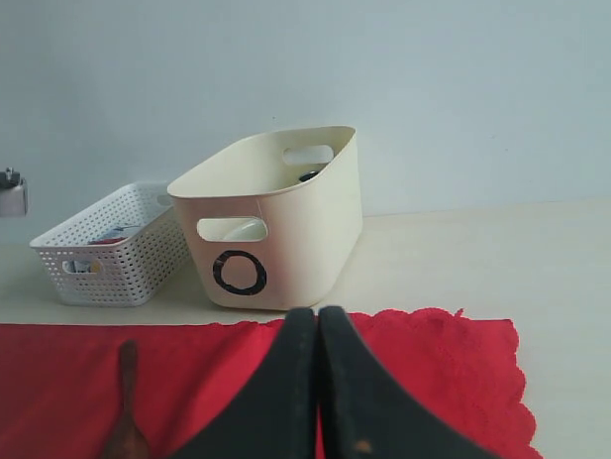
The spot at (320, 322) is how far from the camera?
I'd estimate 10.6 cm.
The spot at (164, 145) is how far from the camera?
I'd estimate 73.5 cm.
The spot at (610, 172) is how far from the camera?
I'd estimate 60.8 cm.
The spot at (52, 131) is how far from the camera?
I'd estimate 76.9 cm.
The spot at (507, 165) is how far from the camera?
I'd estimate 63.1 cm.
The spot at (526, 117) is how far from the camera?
I'd estimate 59.8 cm.
